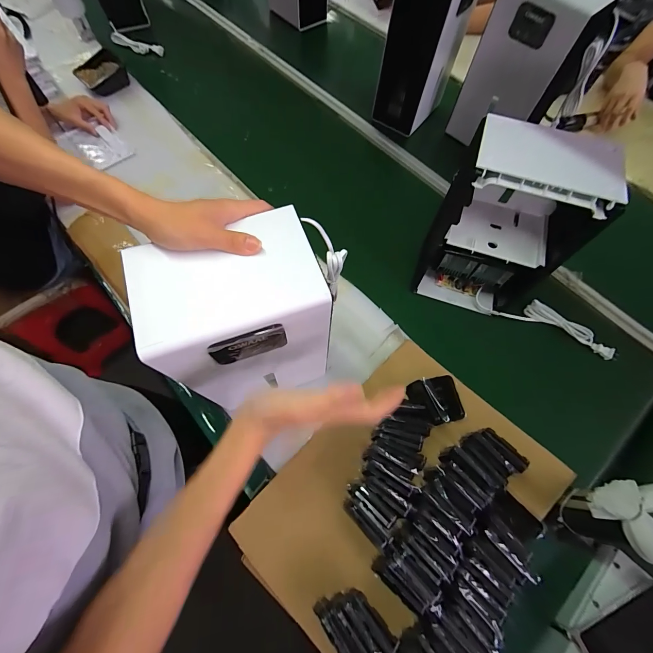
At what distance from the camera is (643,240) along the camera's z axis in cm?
68.5

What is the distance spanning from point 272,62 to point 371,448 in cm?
135.5

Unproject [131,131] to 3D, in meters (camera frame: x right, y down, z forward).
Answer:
(-0.605, -0.605, 0.970)

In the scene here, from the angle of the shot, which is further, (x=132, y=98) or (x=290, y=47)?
(x=290, y=47)

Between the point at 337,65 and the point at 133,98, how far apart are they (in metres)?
0.777

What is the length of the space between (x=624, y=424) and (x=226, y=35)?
171.3 centimetres

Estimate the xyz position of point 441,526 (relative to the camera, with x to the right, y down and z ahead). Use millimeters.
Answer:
(180, 314, 491)

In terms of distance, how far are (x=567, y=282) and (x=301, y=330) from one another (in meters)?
0.745

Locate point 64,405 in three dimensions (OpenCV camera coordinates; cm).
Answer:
(-22.1, 6.6, 26.4)

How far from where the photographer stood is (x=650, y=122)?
1.003 meters

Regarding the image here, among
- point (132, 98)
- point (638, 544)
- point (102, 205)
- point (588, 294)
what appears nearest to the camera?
point (102, 205)

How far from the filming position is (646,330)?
0.691 m

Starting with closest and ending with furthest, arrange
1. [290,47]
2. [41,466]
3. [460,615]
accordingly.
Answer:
[41,466] < [460,615] < [290,47]

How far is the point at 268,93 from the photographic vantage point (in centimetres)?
112.0

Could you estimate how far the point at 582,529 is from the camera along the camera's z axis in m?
0.502

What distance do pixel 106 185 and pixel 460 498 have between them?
0.640m

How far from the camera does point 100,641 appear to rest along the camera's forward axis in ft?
0.769

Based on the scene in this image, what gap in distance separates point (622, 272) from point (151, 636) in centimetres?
100.6

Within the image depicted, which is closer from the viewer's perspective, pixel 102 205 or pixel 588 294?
pixel 102 205

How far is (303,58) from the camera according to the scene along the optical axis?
4.324 ft

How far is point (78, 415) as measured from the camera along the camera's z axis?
0.896ft

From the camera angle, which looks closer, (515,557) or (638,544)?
(638,544)

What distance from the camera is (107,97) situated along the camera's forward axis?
1020 mm
